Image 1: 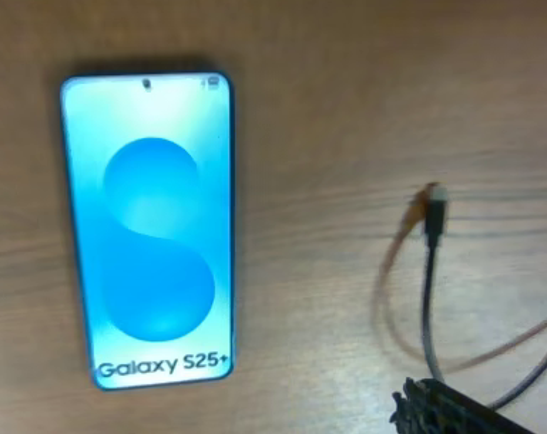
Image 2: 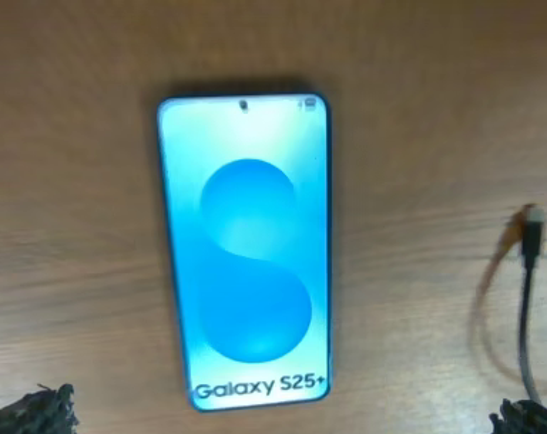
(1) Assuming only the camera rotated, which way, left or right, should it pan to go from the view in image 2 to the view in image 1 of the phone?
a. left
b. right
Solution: b
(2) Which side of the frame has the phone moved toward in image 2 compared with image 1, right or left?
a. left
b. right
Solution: b
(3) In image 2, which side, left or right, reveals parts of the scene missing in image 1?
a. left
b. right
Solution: a
